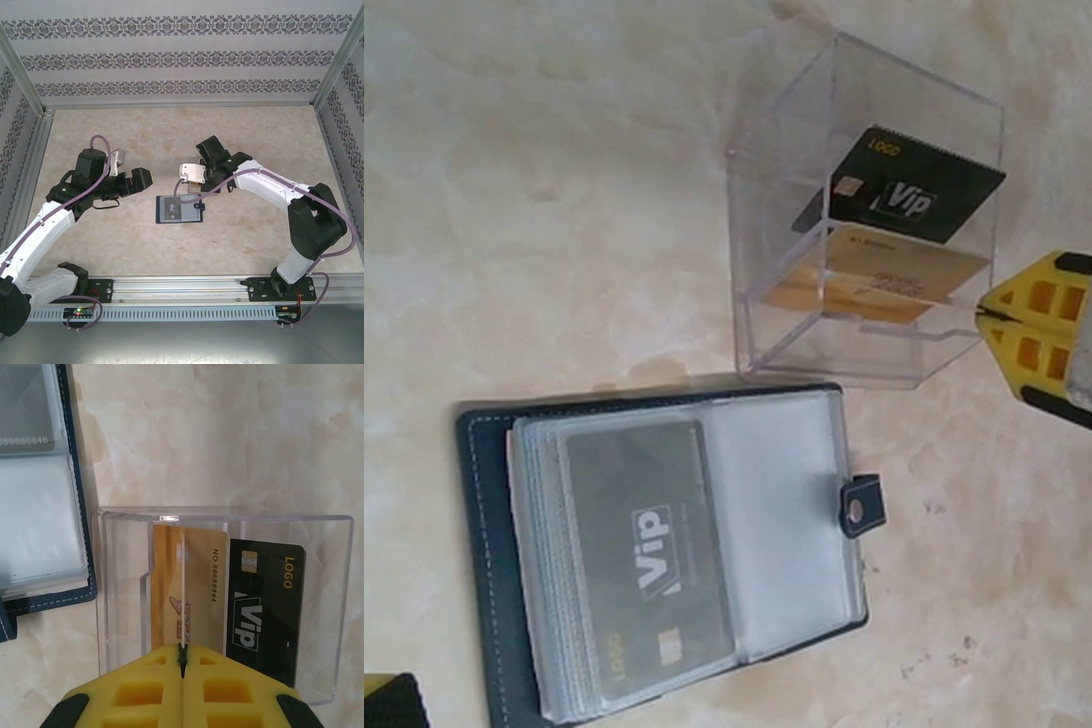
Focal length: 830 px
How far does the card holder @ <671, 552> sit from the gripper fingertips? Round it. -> The card holder @ <671, 552> sits 20 cm from the gripper's fingertips.
